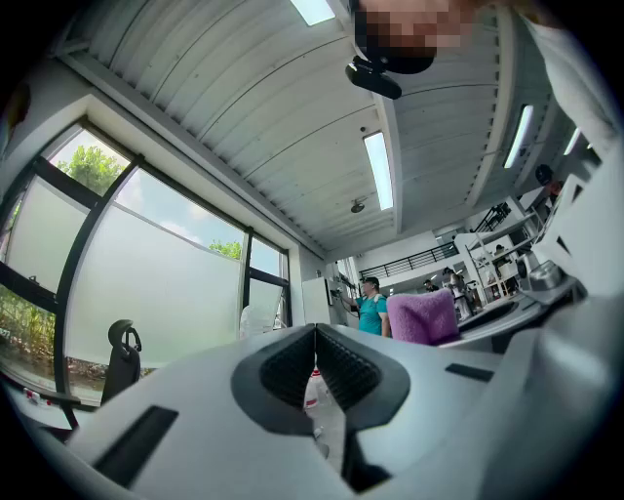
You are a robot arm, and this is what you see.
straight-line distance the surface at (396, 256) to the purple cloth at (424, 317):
6.00 m
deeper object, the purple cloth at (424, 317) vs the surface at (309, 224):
the surface at (309, 224)
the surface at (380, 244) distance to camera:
3.17 m
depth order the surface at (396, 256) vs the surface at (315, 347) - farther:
the surface at (396, 256)
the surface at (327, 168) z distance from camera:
1.73 m
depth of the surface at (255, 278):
1.95 m
